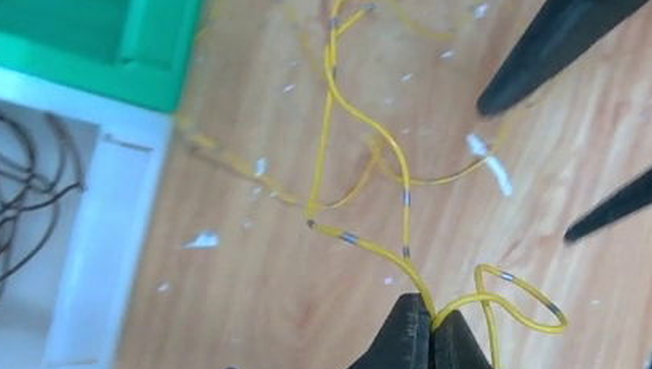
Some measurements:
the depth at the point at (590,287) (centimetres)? 32.0 centimetres.
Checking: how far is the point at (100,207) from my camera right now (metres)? 0.283 metres.
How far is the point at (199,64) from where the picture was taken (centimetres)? 32.4 centimetres.
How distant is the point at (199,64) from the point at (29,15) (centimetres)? 7.2 centimetres.
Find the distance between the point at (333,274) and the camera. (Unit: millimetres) 324 millimetres.
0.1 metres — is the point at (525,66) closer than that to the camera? No.
